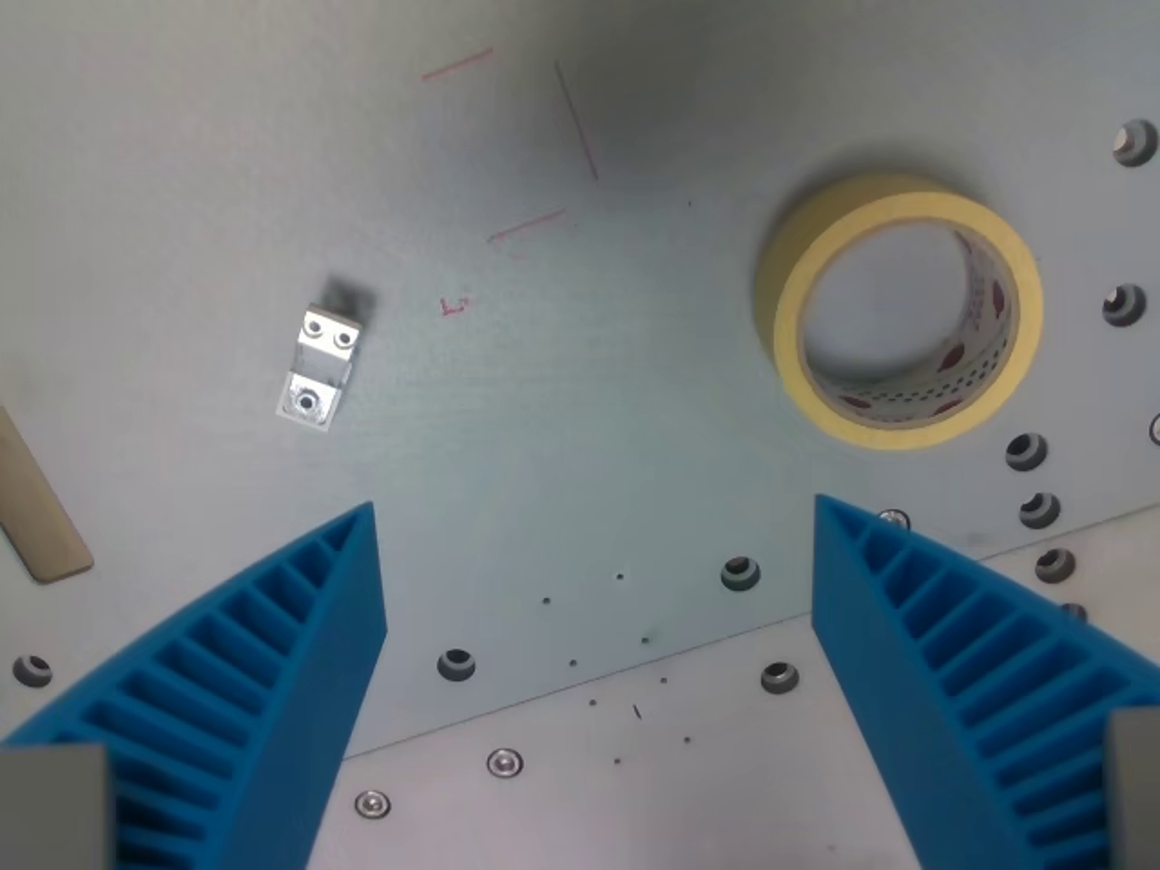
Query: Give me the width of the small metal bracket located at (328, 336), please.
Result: 22 mm
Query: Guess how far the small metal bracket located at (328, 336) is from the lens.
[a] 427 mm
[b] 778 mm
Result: a
